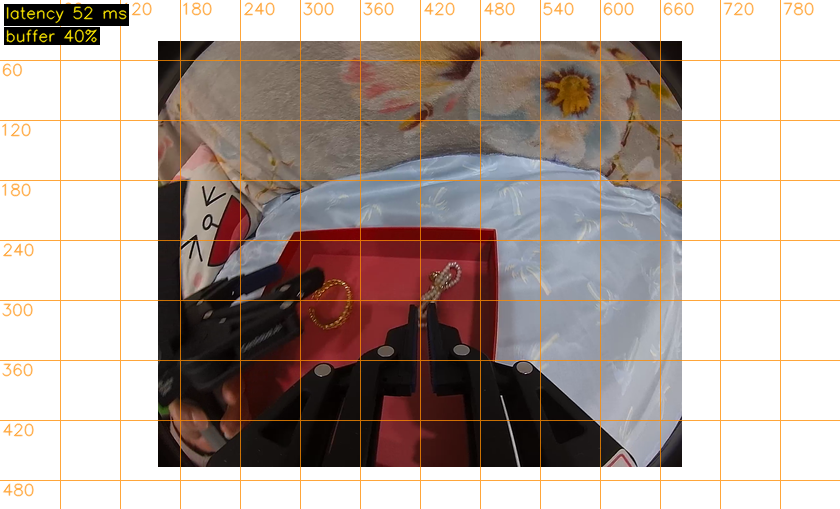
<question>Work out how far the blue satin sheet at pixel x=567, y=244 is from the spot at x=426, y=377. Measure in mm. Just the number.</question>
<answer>186</answer>
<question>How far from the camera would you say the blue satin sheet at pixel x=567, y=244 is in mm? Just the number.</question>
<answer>168</answer>
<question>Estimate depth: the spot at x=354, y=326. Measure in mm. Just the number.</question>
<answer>192</answer>
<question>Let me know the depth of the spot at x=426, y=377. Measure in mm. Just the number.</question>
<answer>153</answer>
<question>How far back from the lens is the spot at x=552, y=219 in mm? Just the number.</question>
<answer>180</answer>
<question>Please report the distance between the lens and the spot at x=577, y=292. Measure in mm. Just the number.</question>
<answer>153</answer>
